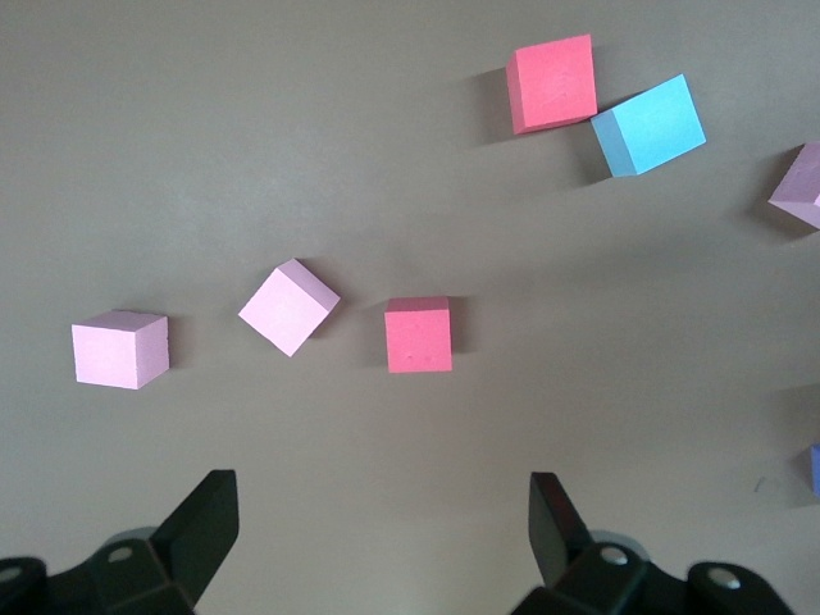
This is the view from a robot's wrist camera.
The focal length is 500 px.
Q: Assuming the lens faces south, is the bright pink block at (x=417, y=320) east or west of the light blue block at (x=650, y=128)?
A: East.
Q: If a robot told to pick up whichever of the bright pink block at (x=417, y=320) or the light blue block at (x=650, y=128) is on the left grabbed the wrong one, which did it grab?
A: The light blue block.
